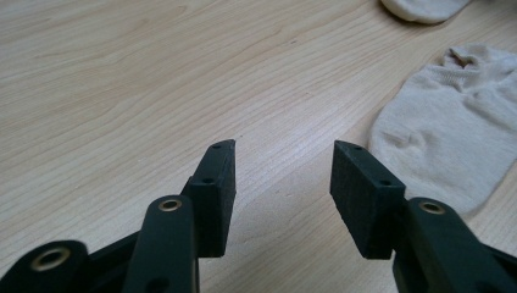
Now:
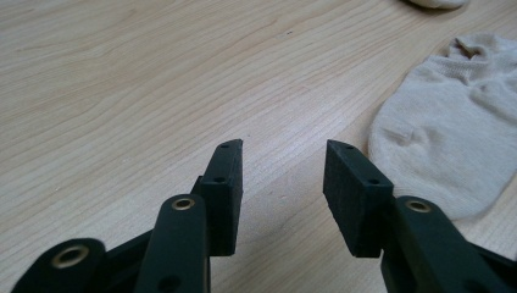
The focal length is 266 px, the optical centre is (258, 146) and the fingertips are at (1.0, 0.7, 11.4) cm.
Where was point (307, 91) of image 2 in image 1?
[311, 97]
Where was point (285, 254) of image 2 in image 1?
[292, 247]
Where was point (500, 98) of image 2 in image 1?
[492, 104]
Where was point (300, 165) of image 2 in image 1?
[305, 165]
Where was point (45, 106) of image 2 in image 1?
[64, 110]
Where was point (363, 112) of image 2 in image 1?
[364, 117]
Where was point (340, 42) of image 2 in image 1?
[342, 51]
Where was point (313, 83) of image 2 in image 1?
[317, 89]
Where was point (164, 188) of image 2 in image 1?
[176, 187]
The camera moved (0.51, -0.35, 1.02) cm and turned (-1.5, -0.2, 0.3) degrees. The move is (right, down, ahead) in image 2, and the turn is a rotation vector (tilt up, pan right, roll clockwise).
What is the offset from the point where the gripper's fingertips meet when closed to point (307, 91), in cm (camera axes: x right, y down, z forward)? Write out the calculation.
In image 1: (311, 97)
Lens distortion: small
With the camera's turn undone = (311, 97) rotated by (1.5, 0.2, -0.3) degrees = (312, 89)
Shift in x = 312 - 307 = 5 px, too small to triangulate
Estimated depth ~ 18.6 cm
Right of the camera = (x - centre x) * depth / focal length = (307 - 258) * 18.6 / 266 = 3.4 cm
Down from the camera = (y - centre y) * depth / focal length = (91 - 146) * 18.6 / 266 = -3.8 cm
From the fingertips = (right, down, depth) - fingertips = (3.4, -3.8, 18.6) - (1.0, 0.7, 11.4) = (2.4, -4.5, 7.2) cm
Between the fingers? no
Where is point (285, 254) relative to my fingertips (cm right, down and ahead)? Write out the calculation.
In image 1: (292, 247)
Lens distortion: small
With the camera's turn undone = (292, 247) rotated by (1.5, 0.2, -0.3) degrees = (293, 239)
Shift in y = 239 - 254 = -15 px
Pixels from centre = 239 - 146 = 93 px
Depth = (focal length * move down - pixels from centre * move ahead) / shift = (266 * (-0.35) - 93 * 1.02) / (-15) = (-93.1 - 94.86) / (-15) = -187.96 / (-15) = 12.5 cm
Right of the camera = (x - centre x) * depth / focal length = (285 - 258) * 12.5 / 266 = 1.3 cm
Down from the camera = (y - centre y) * depth / focal length = (254 - 146) * 12.5 / 266 = 5.1 cm
From the fingertips = (right, down, depth) - fingertips = (1.3, 5.1, 12.5) - (1.0, 0.7, 11.4) = (0.3, 4.4, 1.1) cm
Between the fingers? no
